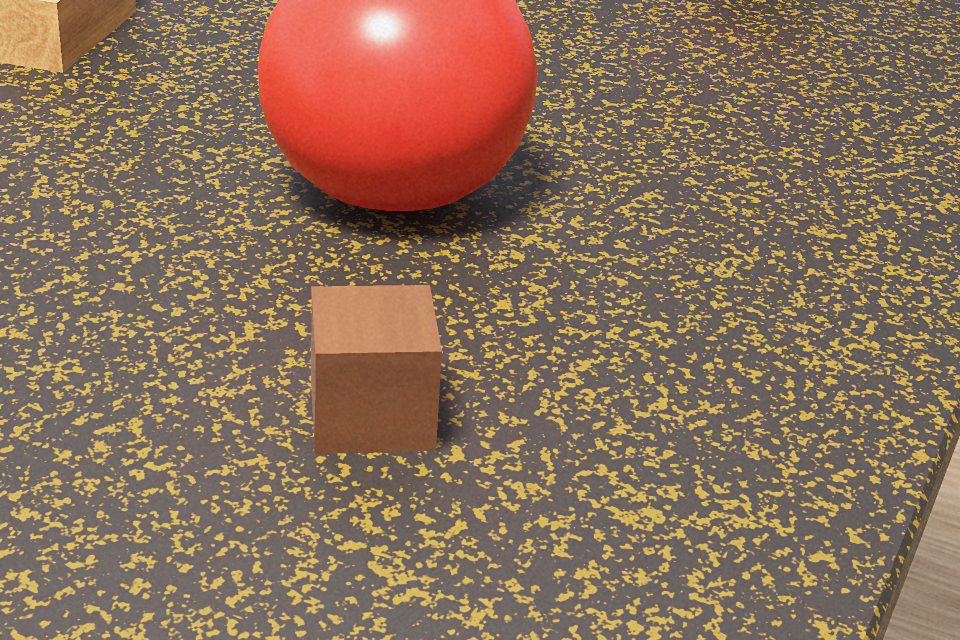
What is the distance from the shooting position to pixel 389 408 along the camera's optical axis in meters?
0.366

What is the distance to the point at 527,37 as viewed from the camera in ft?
1.486

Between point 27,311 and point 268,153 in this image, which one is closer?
point 27,311

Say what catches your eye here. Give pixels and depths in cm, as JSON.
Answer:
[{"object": "block", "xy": [374, 369], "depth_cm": 36.0}]

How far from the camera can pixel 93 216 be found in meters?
0.460

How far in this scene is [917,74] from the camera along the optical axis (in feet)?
1.936

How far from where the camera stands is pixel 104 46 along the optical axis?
56.5cm

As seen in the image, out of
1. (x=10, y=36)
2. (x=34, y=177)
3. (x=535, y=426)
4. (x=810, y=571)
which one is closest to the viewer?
(x=810, y=571)

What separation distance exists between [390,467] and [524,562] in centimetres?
4.4

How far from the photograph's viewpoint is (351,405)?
0.365 m

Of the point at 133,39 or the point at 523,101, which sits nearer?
the point at 523,101

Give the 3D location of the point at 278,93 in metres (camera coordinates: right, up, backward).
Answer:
(-0.058, 0.065, -0.441)

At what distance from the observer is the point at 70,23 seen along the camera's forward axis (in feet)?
1.778

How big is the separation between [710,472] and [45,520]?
0.514 feet

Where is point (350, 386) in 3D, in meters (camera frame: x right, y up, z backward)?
(-0.030, -0.016, -0.361)

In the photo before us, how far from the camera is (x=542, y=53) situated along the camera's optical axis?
1.917 feet

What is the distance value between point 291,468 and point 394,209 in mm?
116

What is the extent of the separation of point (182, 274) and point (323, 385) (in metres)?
0.094
